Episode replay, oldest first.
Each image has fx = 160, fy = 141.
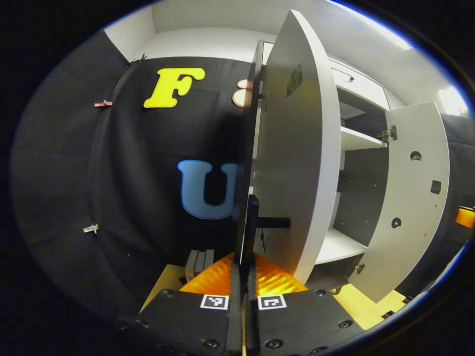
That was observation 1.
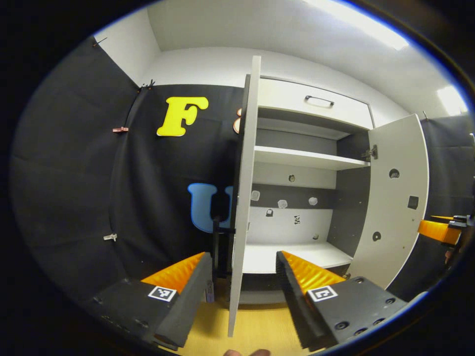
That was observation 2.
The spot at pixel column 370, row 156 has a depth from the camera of seventeen inches.
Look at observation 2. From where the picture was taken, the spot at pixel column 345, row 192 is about twenty-five inches away.
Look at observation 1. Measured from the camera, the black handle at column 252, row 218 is four inches away.
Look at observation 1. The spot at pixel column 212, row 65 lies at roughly twenty-six inches from the camera.
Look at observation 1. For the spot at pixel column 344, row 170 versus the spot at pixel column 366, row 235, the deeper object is the spot at pixel column 344, row 170.
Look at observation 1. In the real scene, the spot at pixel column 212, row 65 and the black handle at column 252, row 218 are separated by thirty-six inches, point to point.
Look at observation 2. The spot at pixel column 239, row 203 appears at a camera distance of eight inches.
